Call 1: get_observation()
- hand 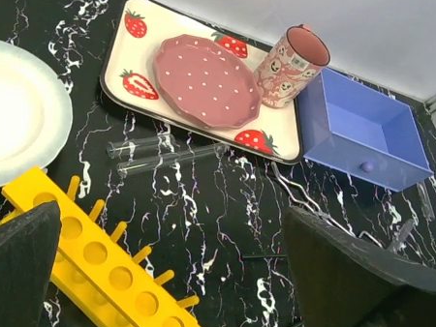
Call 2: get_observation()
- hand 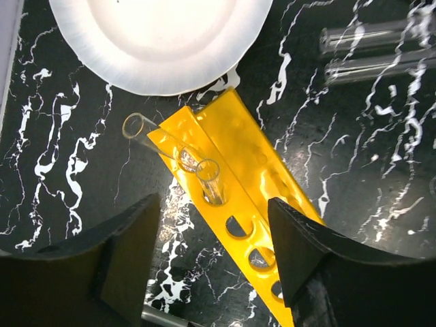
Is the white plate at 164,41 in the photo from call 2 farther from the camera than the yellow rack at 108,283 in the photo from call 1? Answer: No.
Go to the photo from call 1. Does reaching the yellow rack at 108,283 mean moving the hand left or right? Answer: left
